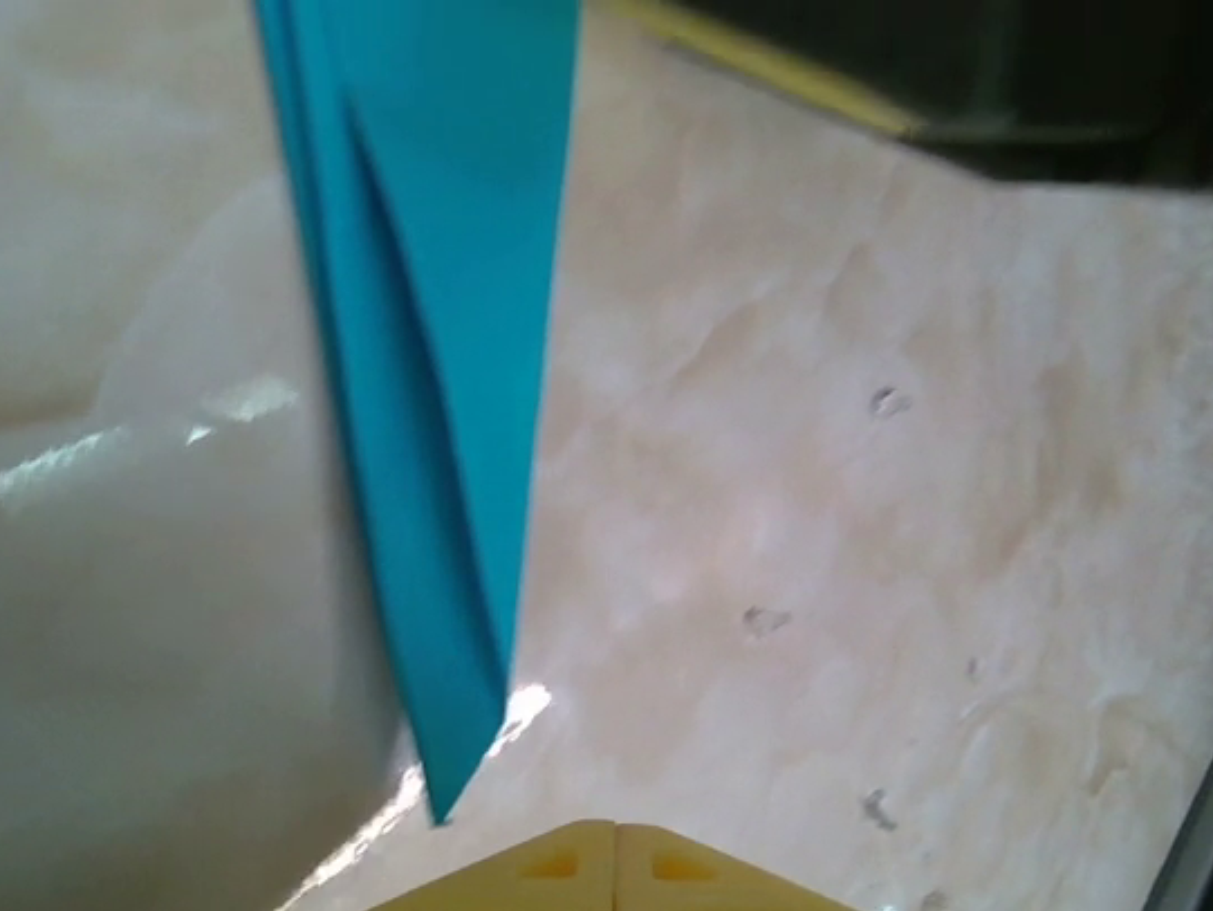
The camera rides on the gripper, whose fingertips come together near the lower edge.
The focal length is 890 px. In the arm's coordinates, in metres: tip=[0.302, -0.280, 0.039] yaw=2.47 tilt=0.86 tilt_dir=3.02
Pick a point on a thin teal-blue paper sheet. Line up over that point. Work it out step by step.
Thin teal-blue paper sheet: pixel (422, 111)
Going straight down, the gripper lands at: (473, 807)
Gap right in the picture ≈ -0.008 m
Gap up in the picture ≈ 0.083 m
Picture right, in the arm's axes = (cos(yaw), sin(yaw)) = (cos(2.47), sin(2.47)) = (-0.783, 0.622)
Picture up, in the arm's axes = (-sin(yaw), cos(yaw)) = (-0.622, -0.783)
Move = gap right · picture right + gap up · picture up = -0.008 · (-0.783, 0.622) + 0.083 · (-0.622, -0.783) = (-0.045, -0.070) m
Target = tip + move = (0.302, -0.280) + (-0.045, -0.070) = (0.257, -0.350) m
Distance to move = √((-0.045)² + (-0.070)²) = 0.083 m
Lined up to begin with (within 0.02 m)? 0.083 ≥ 0.02, so no
